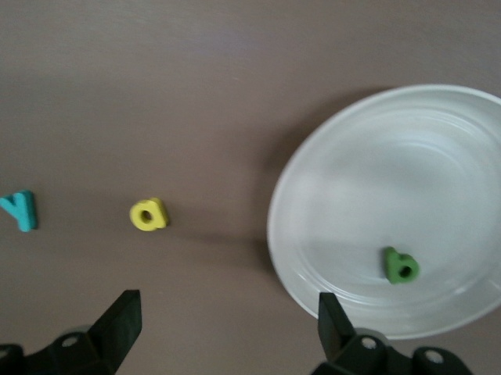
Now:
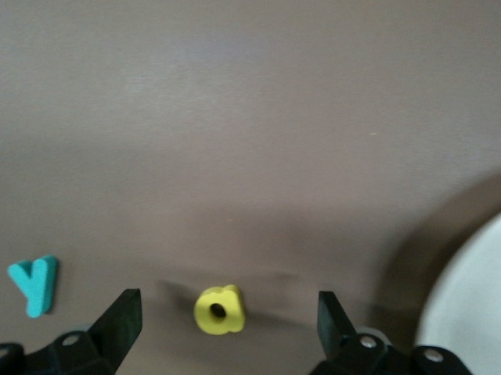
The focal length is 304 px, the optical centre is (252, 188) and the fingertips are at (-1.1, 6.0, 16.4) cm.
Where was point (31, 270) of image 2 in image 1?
[14, 201]
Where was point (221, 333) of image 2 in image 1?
[150, 229]
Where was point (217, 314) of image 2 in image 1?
[146, 217]
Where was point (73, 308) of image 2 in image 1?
[52, 223]
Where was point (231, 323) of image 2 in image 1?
[156, 222]
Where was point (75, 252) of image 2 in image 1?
[43, 185]
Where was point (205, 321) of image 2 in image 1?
[139, 222]
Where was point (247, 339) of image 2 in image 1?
[170, 233]
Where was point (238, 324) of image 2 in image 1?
[162, 223]
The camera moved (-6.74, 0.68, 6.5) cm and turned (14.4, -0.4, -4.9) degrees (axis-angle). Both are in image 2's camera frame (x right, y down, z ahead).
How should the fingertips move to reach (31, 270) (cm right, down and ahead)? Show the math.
Same point in image 1: (14, 201)
Lens distortion: small, but there's too little parallax to triangulate reliably
Depth by eye ≈ 17.3 cm
Right of the camera = (x - centre x) * depth / focal length = (31 - 252) * 17.3 / 304 = -12.6 cm
Down from the camera = (y - centre y) * depth / focal length = (270 - 188) * 17.3 / 304 = 4.7 cm
From the fingertips = (right, down, depth) - fingertips = (-12.6, 4.7, 17.3) - (-1.1, 6.0, 16.4) = (-11.5, -1.3, 0.9) cm
Between the fingers? no
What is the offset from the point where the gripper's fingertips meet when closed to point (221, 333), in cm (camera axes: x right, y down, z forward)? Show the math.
Same point in image 1: (150, 229)
Lens distortion: small
Without the rotation = (150, 229) rotated by (-14.4, 0.4, 4.9) degrees = (139, 301)
Shift in x = 139 - 221 = -82 px
Pixels from centre = 139 - 252 = -113 px
Depth = (focal length * move right - pixels from centre * move ahead) / shift = (304 * (-6.74) - (-113) * 6.5) / (-82) = (-2048.96 - (-734.5)) / (-82) = -1314.46 / (-82) = 16.0 cm
Right of the camera = (x - centre x) * depth / focal length = (221 - 252) * 16.0 / 304 = -1.6 cm
Down from the camera = (y - centre y) * depth / focal length = (333 - 188) * 16.0 / 304 = 7.6 cm
From the fingertips = (right, down, depth) - fingertips = (-1.6, 7.6, 16.0) - (-1.1, 6.0, 16.4) = (-0.5, 1.6, -0.4) cm
Between the fingers? maybe
